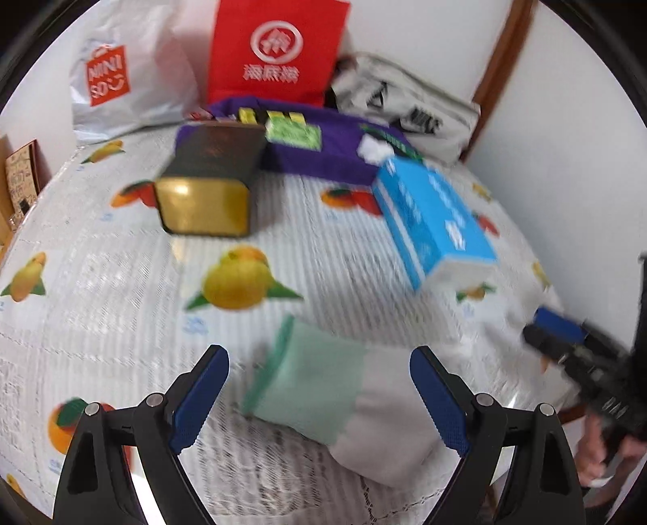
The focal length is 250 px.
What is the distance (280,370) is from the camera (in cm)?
14.0

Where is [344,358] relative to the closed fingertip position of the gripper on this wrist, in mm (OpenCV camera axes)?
(16, 15, 24)

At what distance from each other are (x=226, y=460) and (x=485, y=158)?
87.9 centimetres

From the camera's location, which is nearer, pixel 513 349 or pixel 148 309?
pixel 148 309

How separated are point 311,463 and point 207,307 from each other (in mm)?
125

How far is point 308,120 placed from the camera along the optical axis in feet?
1.27

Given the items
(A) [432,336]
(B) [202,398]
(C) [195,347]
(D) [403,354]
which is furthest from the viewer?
(A) [432,336]

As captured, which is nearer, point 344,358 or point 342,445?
point 342,445

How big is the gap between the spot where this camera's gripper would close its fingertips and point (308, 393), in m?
0.03

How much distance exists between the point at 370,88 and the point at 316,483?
1.846 ft

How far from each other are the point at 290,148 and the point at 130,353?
255mm

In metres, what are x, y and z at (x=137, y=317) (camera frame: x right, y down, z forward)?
(-0.131, 0.026, 0.143)

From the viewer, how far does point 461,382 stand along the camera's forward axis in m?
0.08

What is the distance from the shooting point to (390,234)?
0.856 feet

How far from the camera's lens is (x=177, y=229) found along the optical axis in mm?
188

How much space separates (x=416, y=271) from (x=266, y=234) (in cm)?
13.9

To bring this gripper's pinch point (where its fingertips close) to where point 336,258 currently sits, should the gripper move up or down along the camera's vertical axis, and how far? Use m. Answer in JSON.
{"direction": "up", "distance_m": 0.054}

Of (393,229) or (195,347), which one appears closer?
(195,347)

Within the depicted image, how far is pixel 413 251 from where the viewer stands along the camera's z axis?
21.7cm

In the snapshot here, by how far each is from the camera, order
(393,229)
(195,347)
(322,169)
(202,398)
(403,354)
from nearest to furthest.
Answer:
(202,398) < (195,347) < (403,354) < (393,229) < (322,169)

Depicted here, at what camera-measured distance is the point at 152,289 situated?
15.8cm

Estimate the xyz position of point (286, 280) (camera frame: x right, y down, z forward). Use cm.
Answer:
(-2.6, 0.0, 19.3)

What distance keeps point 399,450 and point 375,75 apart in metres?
0.55

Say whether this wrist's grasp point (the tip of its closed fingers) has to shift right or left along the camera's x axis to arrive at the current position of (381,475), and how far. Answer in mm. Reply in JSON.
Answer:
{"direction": "right", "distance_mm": 38}

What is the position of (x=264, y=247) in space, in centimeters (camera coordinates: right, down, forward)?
(-4.7, -2.9, 20.8)

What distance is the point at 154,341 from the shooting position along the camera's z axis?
13.8cm

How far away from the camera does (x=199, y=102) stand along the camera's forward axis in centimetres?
34.0
